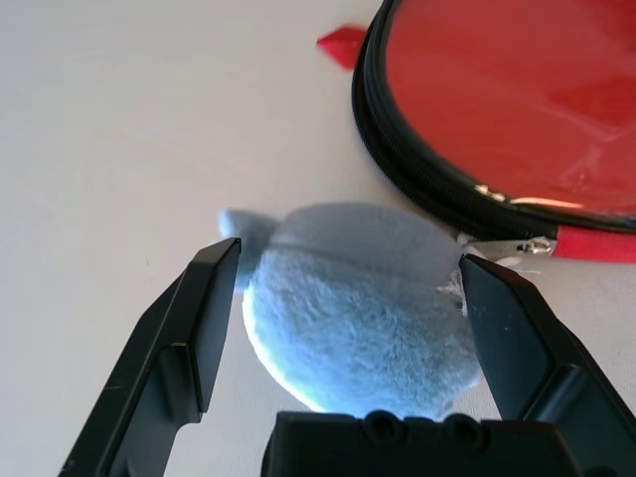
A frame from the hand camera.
Seen from the camera, point <176, 334> lies at a depth of 8 centimeters.
Seen from the camera, point <130, 357> lies at a depth of 7 centimeters.
Seen from the camera, point <196, 293> lies at a depth of 9 centimeters.
Seen from the camera, point <607, 270> lies at a depth of 17 centimeters.
Seen from the camera, point <156, 315> lies at a depth of 8 centimeters.
Seen from the camera, point <561, 267> lies at a depth of 17 centimeters.
